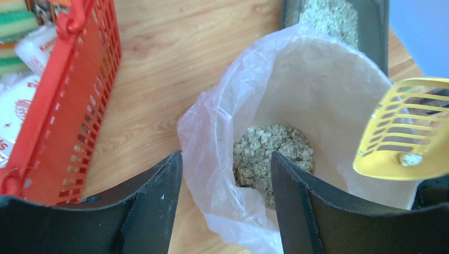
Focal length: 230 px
The lateral correction needed for the bag near (299, 82) is to the right.
With respect to the gripper tips, the lateral displacement of the slotted scoop near (403, 151) is 179 mm to the right.
The axial distance from the jaws to the slotted scoop near (403, 151) is 48 mm.
The image puts the bag near (299, 82) at a depth of 342 mm.
